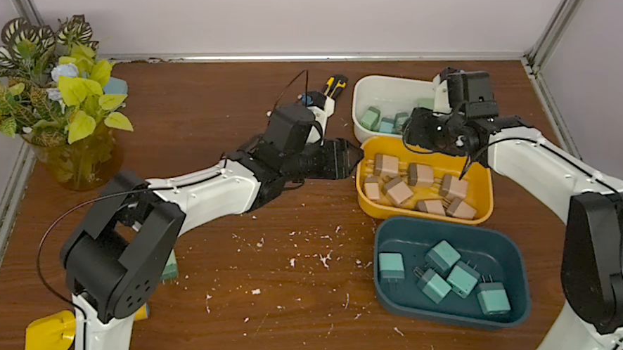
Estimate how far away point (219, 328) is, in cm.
84.6
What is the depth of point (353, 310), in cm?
85.9
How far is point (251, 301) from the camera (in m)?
0.868
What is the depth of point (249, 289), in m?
0.881
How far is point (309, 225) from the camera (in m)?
0.959
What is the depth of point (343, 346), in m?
0.820
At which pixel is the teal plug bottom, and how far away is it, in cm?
(435, 287), 83.7 cm
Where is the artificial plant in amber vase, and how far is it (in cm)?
(60, 98), 82.1 cm
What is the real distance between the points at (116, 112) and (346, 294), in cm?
49.4
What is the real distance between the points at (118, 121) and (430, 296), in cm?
59.4
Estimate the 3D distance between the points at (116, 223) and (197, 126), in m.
0.544
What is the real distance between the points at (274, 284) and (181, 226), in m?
0.420
